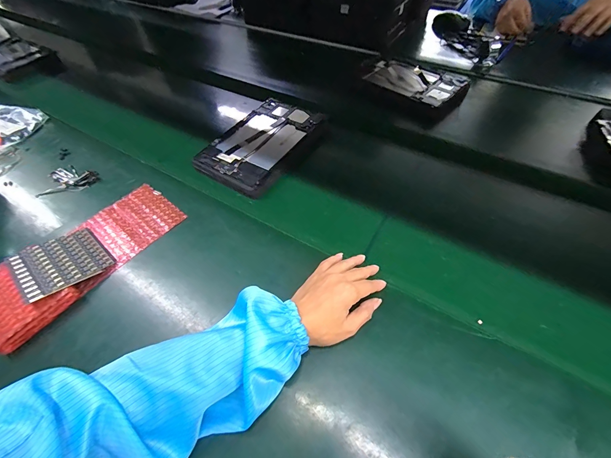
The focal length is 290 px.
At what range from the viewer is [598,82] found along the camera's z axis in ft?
2.538

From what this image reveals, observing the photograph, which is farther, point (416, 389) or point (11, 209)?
point (11, 209)

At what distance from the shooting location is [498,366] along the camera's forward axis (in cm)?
32.4

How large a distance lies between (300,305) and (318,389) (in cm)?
9.3

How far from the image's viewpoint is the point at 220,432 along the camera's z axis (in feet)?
0.982

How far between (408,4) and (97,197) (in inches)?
35.42

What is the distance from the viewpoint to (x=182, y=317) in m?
0.375

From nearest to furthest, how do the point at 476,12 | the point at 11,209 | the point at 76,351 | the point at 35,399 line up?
the point at 35,399, the point at 76,351, the point at 11,209, the point at 476,12

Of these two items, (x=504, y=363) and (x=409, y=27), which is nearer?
(x=504, y=363)

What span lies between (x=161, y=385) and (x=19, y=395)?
10.6cm

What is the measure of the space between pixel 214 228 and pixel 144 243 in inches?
4.26

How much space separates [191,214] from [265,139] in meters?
0.201

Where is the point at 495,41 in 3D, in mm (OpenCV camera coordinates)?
(457, -450, 697)

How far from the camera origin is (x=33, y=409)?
233 millimetres

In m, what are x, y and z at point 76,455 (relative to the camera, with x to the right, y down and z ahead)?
(-0.183, 0.181, 0.231)

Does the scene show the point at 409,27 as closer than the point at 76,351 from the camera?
No

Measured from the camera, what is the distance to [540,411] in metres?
0.289

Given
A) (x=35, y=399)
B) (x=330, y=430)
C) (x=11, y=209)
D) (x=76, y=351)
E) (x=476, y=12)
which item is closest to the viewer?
(x=35, y=399)

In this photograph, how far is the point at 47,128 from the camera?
64.2 cm

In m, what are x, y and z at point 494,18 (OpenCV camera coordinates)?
(0.541, -0.603, 0.828)

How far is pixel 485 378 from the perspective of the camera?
0.318 meters

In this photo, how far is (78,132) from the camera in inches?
25.03

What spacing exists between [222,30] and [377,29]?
1.978ft
